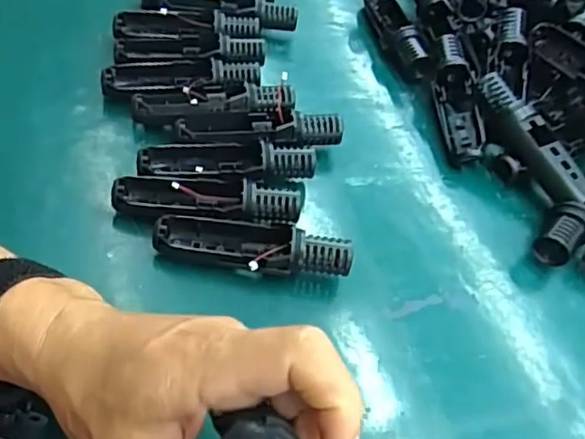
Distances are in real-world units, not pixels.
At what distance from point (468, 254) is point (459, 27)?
226 mm

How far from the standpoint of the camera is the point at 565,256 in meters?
0.428

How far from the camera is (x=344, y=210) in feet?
1.436

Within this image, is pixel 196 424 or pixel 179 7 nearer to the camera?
pixel 196 424

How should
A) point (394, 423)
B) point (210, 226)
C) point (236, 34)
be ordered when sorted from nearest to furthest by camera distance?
point (394, 423), point (210, 226), point (236, 34)

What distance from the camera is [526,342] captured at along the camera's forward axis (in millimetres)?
396

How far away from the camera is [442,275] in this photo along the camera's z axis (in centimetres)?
41.4

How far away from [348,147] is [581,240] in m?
0.169

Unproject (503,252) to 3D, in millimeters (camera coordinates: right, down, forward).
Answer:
(145, 23, 447)

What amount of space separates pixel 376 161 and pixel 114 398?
29.6 cm

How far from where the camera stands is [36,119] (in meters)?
0.430

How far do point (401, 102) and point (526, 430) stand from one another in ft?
0.907

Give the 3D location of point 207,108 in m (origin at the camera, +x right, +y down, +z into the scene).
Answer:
(-0.063, -0.083, 0.444)

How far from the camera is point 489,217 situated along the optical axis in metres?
0.465

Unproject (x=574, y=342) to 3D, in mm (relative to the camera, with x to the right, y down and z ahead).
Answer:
(171, 75, 403)

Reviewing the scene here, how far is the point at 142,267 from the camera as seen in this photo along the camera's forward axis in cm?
38.7

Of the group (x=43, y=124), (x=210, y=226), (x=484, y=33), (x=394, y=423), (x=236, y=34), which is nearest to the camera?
(x=394, y=423)

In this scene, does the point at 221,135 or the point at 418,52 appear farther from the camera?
the point at 418,52

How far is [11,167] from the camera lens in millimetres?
402

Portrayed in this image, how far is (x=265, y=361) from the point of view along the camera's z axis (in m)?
0.217

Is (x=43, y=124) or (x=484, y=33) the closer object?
(x=43, y=124)

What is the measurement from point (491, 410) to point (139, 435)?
218mm

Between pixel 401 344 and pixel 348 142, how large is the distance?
6.56 inches
